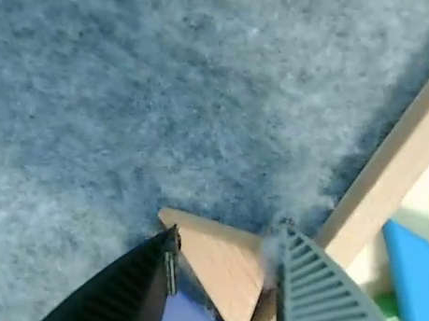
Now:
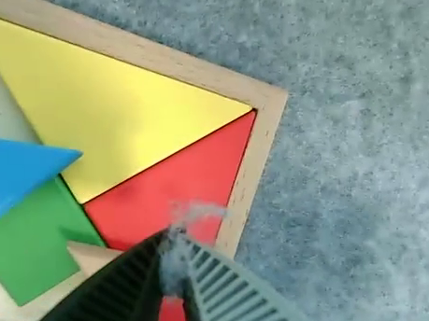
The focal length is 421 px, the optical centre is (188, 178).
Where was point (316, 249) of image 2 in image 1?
out of view
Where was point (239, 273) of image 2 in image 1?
on the gripper
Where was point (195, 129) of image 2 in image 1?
out of view
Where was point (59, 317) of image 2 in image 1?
on the gripper
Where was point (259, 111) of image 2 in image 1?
out of view
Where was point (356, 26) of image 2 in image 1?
out of view
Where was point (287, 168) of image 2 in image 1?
out of view
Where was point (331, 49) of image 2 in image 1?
out of view
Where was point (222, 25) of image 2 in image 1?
out of view
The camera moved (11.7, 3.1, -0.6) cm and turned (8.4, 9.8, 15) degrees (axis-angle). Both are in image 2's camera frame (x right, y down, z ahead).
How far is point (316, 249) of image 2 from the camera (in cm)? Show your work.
Match in image 1: out of view, so can't triangulate
Depth by eye ≈ 17.7 cm
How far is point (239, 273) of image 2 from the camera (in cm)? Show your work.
Match in image 1: it moves with the camera, so can't triangulate
Depth by eye ≈ 10.7 cm
